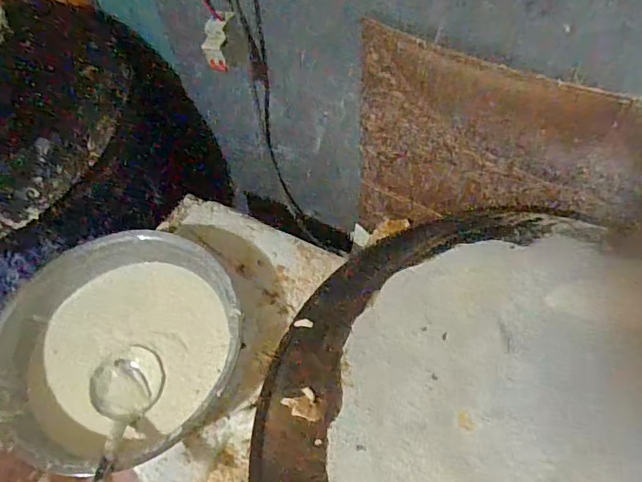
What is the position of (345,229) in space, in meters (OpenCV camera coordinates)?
(0.055, -0.025, 1.120)

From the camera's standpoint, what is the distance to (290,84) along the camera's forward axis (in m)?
0.881

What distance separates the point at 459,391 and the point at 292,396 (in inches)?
6.47

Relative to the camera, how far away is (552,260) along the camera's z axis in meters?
0.562

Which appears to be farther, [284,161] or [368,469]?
[284,161]

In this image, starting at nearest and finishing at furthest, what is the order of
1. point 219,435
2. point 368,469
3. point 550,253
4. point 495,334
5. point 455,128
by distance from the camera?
point 368,469, point 495,334, point 550,253, point 455,128, point 219,435

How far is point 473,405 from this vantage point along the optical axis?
47.8 centimetres

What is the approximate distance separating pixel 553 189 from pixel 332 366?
409mm

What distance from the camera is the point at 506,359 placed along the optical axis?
0.499 metres

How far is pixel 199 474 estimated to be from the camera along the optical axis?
743 millimetres

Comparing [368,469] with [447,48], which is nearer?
[368,469]

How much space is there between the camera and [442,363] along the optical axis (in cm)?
50.6

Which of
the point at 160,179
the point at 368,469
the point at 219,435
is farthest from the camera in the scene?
the point at 160,179

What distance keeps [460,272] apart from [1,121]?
2.345 feet

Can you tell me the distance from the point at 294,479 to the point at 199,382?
36.4 cm

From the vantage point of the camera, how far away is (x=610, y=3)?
491 millimetres

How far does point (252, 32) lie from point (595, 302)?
2.092 ft

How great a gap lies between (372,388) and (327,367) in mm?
51

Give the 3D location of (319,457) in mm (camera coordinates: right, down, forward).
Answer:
(-1, 205, 475)

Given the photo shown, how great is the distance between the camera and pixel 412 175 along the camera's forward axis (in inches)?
34.08

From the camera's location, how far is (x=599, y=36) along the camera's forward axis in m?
0.518

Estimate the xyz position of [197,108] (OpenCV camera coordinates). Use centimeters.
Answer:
(-26.5, -28.1, 105.7)

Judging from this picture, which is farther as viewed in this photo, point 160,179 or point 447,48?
point 160,179
